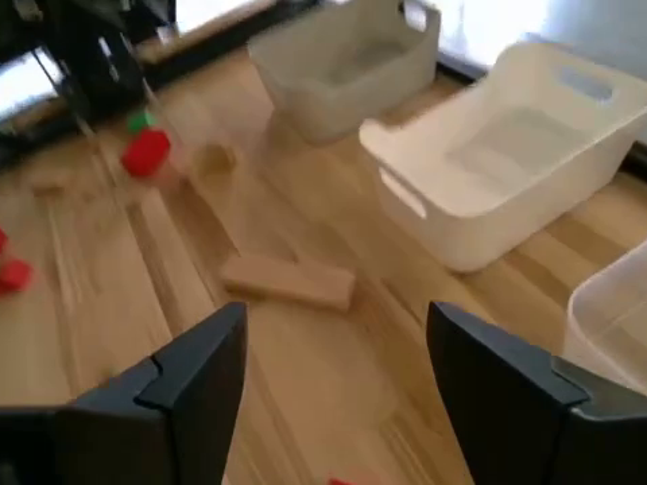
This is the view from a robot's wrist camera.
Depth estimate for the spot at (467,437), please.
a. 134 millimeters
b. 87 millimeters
b.
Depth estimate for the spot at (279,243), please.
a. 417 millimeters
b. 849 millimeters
a.
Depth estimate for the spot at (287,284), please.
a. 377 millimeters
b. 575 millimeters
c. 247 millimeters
a.
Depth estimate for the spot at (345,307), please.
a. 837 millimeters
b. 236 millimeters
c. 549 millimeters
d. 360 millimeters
d.
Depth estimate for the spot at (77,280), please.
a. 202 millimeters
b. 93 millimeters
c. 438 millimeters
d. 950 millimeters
c.
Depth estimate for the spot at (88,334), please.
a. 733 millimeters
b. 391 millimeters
b.
